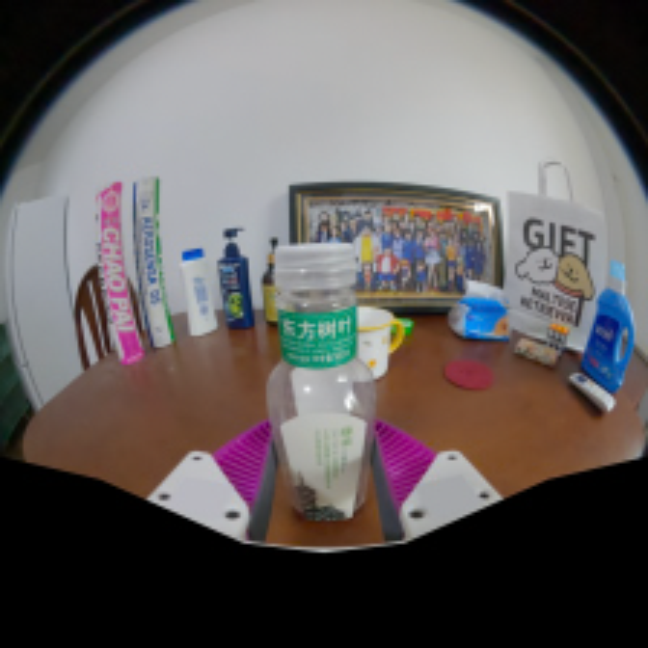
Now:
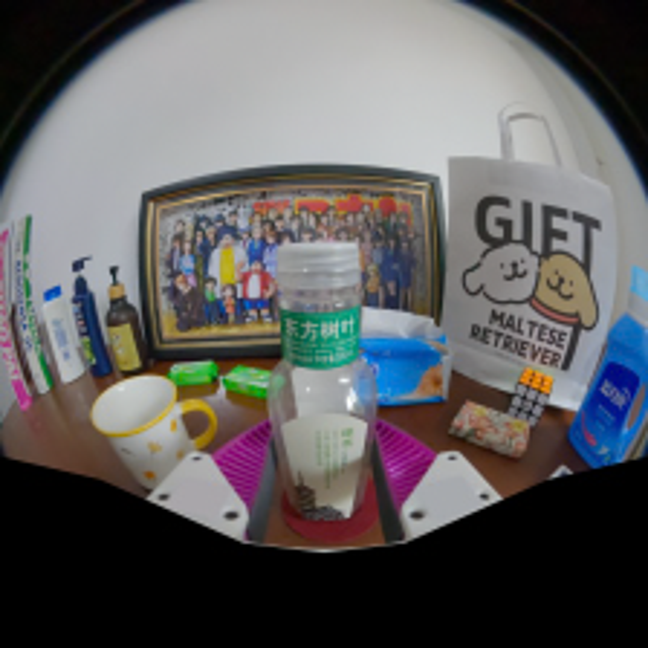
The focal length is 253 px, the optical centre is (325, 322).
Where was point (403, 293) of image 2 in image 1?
[477, 277]
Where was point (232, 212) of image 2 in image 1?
[367, 211]
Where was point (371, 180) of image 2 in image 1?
[458, 199]
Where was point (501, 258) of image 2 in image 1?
[537, 257]
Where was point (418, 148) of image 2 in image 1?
[482, 175]
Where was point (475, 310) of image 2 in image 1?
[523, 288]
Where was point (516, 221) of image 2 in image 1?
[546, 234]
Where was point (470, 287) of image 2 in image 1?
[520, 274]
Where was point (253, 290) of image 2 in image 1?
[385, 268]
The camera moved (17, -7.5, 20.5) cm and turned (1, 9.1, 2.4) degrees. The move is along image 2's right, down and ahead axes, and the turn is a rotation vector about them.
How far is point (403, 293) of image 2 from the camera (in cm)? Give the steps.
In image 1: (477, 277)
Lens distortion: too large to triangulate
Depth by eye ≈ 46.4 cm
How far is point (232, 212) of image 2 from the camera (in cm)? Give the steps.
In image 1: (367, 211)
Lens distortion: too large to triangulate
Depth by eye ≈ 40.9 cm
